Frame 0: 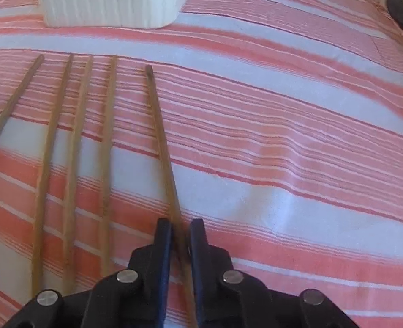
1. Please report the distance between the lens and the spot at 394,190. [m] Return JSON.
{"estimate_m": 0.150}
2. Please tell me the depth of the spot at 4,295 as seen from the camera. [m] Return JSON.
{"estimate_m": 0.093}
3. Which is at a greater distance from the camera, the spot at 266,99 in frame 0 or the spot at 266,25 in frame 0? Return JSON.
{"estimate": "spot at 266,25 in frame 0"}
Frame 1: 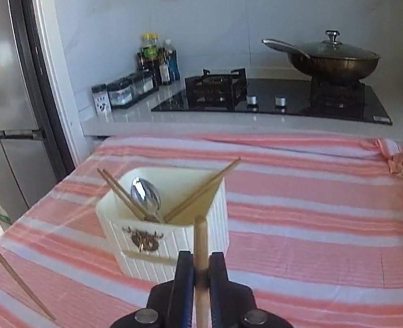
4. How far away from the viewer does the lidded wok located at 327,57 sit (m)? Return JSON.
{"estimate_m": 0.729}
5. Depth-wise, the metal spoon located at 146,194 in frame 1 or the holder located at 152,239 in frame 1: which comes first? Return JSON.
{"estimate": "holder"}
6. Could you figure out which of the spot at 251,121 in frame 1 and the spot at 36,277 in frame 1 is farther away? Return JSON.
{"estimate": "spot at 251,121 in frame 1"}
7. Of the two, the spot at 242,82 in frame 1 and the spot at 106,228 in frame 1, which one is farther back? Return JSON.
{"estimate": "spot at 242,82 in frame 1"}
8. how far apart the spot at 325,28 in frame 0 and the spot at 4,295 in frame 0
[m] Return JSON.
{"estimate_m": 0.388}
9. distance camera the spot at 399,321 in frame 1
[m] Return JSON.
{"estimate_m": 0.268}
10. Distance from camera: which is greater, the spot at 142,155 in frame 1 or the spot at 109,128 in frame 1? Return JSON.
{"estimate": "spot at 109,128 in frame 1"}
